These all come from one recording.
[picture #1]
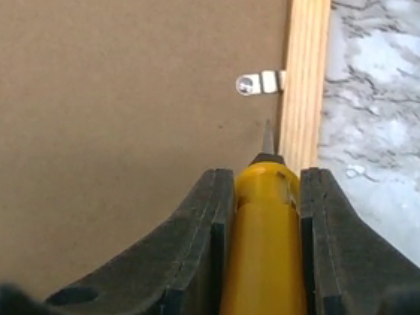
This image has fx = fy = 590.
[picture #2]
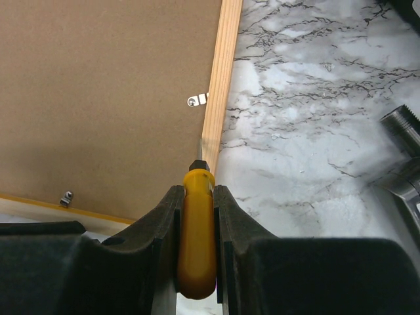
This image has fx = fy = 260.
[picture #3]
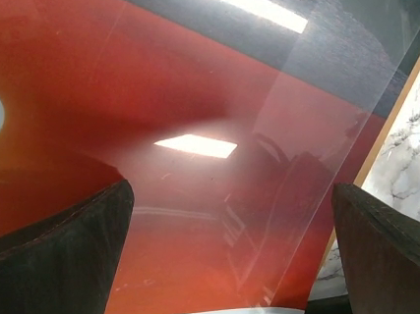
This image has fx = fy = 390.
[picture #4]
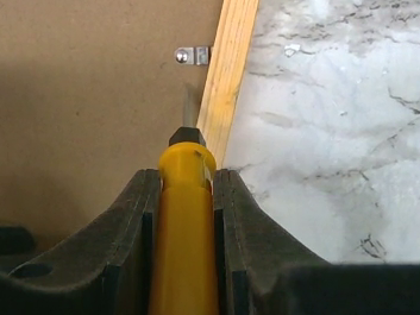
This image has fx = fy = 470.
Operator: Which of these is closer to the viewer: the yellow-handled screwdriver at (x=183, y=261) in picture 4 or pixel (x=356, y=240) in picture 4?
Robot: the yellow-handled screwdriver at (x=183, y=261) in picture 4
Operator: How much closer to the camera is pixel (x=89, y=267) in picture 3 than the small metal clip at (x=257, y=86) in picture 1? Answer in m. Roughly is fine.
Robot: 0.11 meters
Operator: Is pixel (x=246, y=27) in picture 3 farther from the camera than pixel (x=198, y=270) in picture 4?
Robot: yep
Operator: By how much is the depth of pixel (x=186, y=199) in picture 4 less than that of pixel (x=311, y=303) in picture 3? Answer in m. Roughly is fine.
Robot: 0.12 meters
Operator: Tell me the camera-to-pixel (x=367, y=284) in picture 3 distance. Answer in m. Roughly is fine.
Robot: 0.10 meters
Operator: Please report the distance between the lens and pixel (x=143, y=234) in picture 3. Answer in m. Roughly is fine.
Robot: 0.17 meters
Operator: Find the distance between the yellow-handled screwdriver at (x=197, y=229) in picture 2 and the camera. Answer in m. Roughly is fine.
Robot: 0.11 meters
